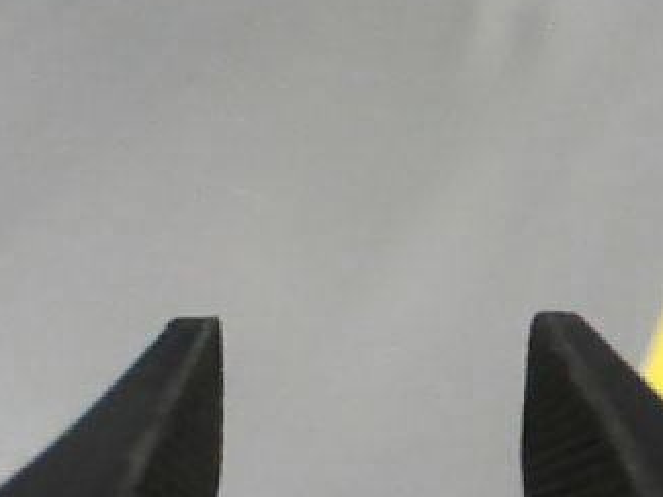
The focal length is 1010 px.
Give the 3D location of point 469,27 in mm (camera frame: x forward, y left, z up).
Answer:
(2104, -293, 469)

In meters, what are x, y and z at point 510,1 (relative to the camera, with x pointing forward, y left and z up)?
(2.195, -0.398, 0.550)

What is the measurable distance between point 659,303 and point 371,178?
1.693ft

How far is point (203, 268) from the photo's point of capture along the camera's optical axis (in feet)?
3.955

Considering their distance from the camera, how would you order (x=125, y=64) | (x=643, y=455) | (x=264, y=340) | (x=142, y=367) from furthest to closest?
(x=125, y=64)
(x=264, y=340)
(x=142, y=367)
(x=643, y=455)

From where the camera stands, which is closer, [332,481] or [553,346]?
[553,346]

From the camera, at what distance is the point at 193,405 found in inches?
3.91

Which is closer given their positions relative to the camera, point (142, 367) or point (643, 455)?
point (643, 455)

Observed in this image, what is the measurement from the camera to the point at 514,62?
2.009 meters

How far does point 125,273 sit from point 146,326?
3.44 inches

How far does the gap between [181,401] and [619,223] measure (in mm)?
1636

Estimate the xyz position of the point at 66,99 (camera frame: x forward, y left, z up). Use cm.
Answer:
(188.7, 49.2, 27.9)

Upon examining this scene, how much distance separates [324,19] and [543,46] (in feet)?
1.528

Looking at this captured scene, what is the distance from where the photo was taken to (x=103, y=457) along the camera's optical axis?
0.088 m

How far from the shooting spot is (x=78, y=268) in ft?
3.934

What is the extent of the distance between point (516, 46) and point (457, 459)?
3.952 feet

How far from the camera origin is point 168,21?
6.892 feet

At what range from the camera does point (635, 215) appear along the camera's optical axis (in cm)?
167.6

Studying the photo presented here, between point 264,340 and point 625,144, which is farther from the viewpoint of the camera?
point 625,144

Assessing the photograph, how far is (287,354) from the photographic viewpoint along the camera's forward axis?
3.701ft

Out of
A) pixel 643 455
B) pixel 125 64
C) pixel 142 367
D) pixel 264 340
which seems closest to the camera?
pixel 643 455

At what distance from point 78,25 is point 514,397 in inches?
53.80

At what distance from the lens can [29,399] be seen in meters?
1.076
